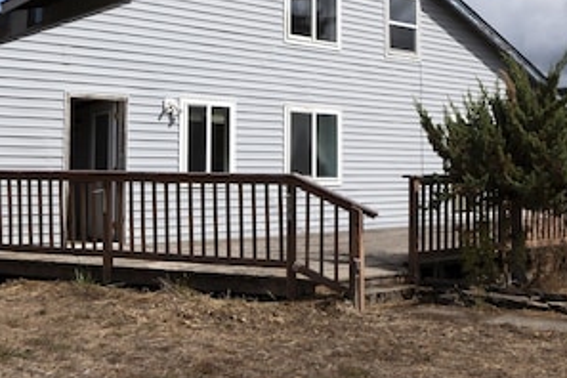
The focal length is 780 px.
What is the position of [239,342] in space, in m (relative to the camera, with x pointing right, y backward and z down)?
(-0.38, -6.74, 1.28)

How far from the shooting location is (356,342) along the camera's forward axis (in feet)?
22.4

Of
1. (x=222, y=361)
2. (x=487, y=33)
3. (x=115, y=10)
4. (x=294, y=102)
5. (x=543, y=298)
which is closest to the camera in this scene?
(x=222, y=361)

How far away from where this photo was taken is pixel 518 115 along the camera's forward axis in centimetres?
874

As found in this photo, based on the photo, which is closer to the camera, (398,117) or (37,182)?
(37,182)

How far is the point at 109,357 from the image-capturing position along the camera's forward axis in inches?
242

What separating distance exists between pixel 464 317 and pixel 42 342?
4.06m

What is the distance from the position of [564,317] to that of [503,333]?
1122 mm

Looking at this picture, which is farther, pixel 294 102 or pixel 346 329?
pixel 294 102

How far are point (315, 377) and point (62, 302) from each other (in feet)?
11.1

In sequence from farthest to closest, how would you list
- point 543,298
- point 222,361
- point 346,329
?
point 543,298
point 346,329
point 222,361

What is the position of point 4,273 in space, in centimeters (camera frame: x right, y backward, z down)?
(-337, -935, 103)

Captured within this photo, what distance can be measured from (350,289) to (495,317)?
142 cm

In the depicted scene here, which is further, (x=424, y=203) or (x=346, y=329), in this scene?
(x=424, y=203)

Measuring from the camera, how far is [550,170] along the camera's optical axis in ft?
28.3

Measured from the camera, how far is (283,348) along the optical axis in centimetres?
659

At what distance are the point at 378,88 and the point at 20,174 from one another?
7398 mm

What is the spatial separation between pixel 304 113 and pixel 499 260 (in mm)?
4754

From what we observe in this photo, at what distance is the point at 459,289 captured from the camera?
892 cm

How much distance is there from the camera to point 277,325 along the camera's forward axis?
7.37 metres

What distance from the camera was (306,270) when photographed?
8.34m

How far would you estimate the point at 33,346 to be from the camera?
640cm

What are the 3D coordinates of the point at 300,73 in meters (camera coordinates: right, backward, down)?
(0.29, -13.15, -1.95)
